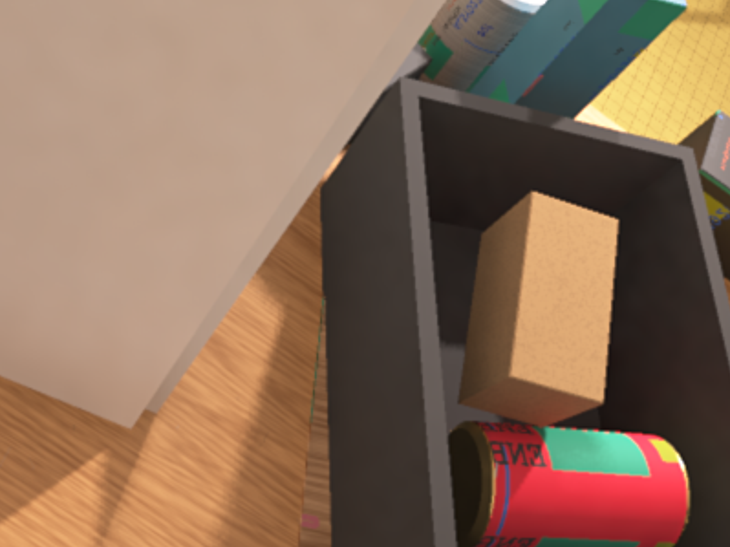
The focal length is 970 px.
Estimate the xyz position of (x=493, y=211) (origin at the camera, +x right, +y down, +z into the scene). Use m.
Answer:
(0.084, -0.041, 0.638)

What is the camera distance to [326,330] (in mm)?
573

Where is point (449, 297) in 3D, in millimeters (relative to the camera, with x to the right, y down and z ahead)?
(54, 15, 624)

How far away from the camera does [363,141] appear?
0.56 metres

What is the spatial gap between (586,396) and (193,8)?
0.951ft

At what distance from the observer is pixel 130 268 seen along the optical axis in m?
0.37

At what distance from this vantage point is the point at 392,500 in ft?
1.50

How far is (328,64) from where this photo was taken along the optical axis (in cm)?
25.6

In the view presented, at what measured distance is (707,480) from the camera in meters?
0.53

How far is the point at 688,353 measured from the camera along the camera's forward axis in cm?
56.2

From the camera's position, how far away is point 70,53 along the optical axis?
27.7 centimetres
